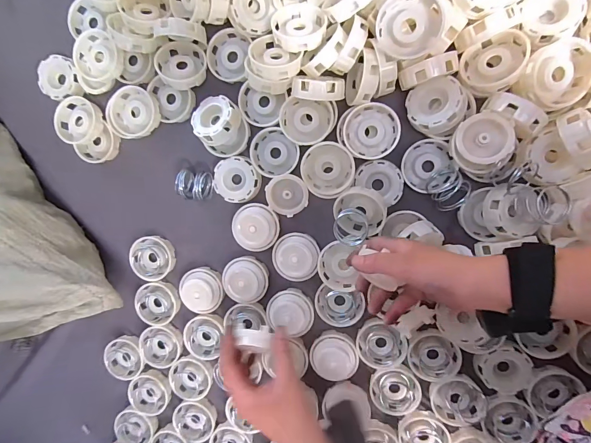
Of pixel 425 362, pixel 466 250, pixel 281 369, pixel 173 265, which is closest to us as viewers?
pixel 281 369

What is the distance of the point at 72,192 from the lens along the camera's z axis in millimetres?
479

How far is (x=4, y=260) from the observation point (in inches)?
15.03

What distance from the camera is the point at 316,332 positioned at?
17.65 inches

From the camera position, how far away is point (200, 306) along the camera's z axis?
1.428ft

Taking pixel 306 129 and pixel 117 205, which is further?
pixel 117 205

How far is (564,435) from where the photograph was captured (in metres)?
0.239

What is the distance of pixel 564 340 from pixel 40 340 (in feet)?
2.401

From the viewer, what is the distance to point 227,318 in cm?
45.0

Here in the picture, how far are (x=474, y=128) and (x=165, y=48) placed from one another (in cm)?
38.3

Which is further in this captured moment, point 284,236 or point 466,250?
point 284,236

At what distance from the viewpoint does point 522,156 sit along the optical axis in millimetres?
347

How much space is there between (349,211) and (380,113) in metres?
0.120

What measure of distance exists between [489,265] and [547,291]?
1.56 inches

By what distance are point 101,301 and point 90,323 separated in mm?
139

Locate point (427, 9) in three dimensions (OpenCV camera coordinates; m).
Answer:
(0.130, -0.210, 0.314)

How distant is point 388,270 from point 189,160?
30.2 centimetres

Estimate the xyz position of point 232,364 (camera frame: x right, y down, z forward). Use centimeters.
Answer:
(-6.1, 13.9, 32.0)

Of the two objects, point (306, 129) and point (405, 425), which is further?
point (405, 425)

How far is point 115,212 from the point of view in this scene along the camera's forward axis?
1.566ft

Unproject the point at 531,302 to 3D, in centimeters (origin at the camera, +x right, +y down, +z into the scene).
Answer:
(18.1, 6.2, 25.3)

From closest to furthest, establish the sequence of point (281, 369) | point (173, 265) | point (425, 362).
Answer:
1. point (281, 369)
2. point (425, 362)
3. point (173, 265)

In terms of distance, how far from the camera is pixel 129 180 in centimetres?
46.5
